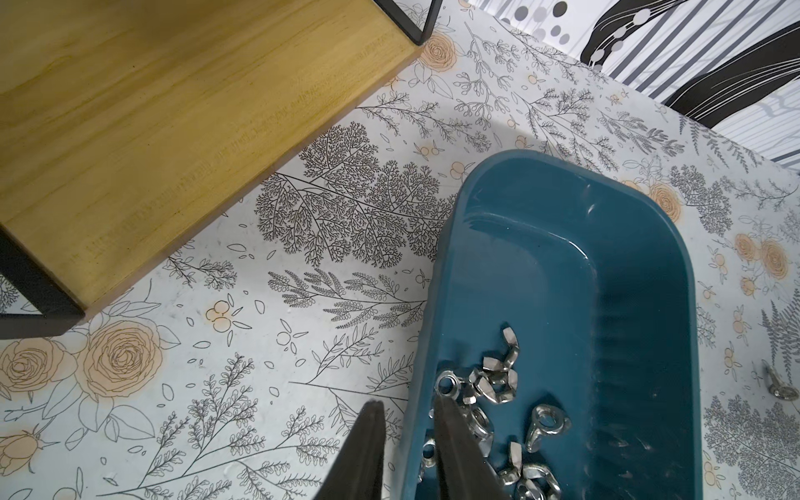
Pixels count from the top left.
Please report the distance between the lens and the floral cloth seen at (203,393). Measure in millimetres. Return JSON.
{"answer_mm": 161}
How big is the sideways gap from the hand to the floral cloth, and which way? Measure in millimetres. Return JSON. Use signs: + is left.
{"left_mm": 115}
